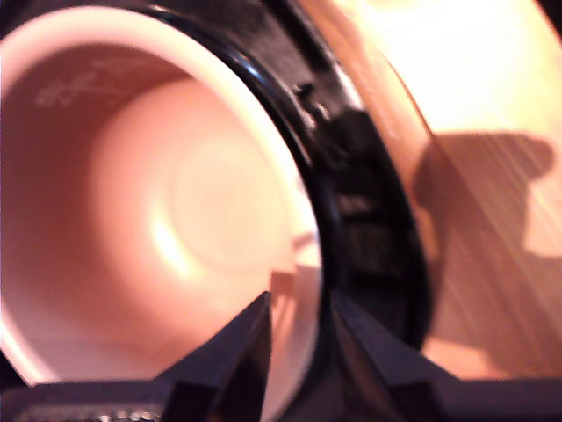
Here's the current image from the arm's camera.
**What's the distance from my viewpoint to the surface at (369, 405)? Answer in mm. Use a full sentence.**
Looking through the camera, the surface at (369, 405) is about 91 millimetres away.

**The surface at (248, 366) — depth? Answer in mm. Use a full sentence.**
In this image, the depth of the surface at (248, 366) is roughly 98 millimetres.

**Tell me which of the surface at (255, 361) and the surface at (497, 396) sits nearer to the lens. Use a full sentence.**
Between the surface at (255, 361) and the surface at (497, 396), the one more in the foreground is the surface at (497, 396).

**Which one is more in the foreground, the surface at (369, 376) or the surface at (141, 405)? Use a full sentence.**
Between the surface at (141, 405) and the surface at (369, 376), the nearer to the camera turns out to be the surface at (141, 405).

**depth from camera for the surface at (264, 367)
Answer in mm. Use a full sentence.**
The surface at (264, 367) sits 115 millimetres from the camera.

**Between the surface at (497, 396) and the surface at (369, 376), how far is it? Answer in mm. Use a full sentence.**
The Euclidean distance from the surface at (369, 376) to the surface at (497, 396) measures 38 millimetres.

